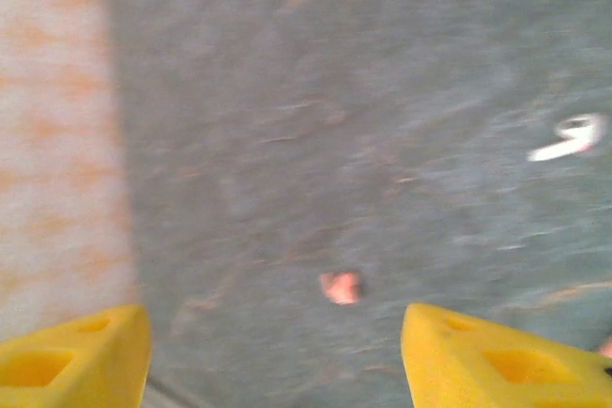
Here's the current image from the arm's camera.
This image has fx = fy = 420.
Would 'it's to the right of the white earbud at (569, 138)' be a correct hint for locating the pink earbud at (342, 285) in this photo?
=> No.
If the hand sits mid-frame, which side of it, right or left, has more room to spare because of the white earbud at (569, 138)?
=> Left.
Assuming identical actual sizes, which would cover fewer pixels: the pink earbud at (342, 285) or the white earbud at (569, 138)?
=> The pink earbud.
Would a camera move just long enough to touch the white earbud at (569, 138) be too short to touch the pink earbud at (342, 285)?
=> Yes.
